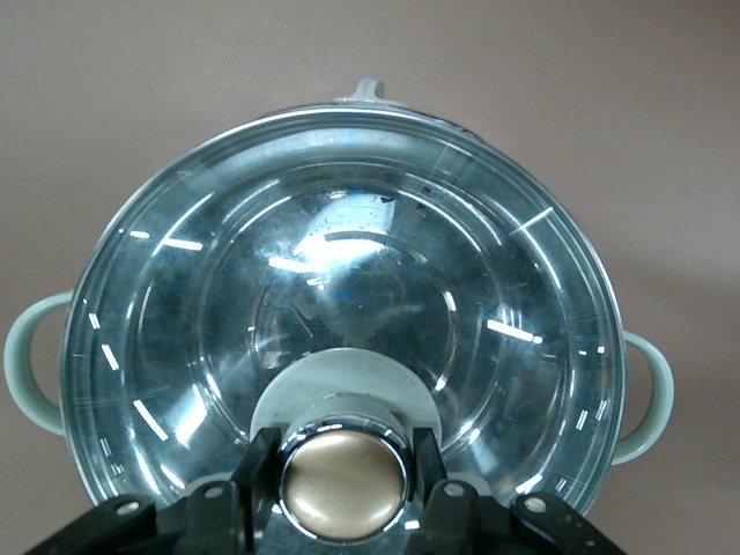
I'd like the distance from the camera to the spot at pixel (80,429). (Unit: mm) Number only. 191
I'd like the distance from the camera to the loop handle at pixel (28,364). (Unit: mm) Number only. 208
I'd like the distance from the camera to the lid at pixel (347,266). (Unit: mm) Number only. 195
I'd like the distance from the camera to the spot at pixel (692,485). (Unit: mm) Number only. 355
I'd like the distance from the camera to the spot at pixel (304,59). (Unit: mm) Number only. 292
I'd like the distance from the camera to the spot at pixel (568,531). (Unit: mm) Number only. 97
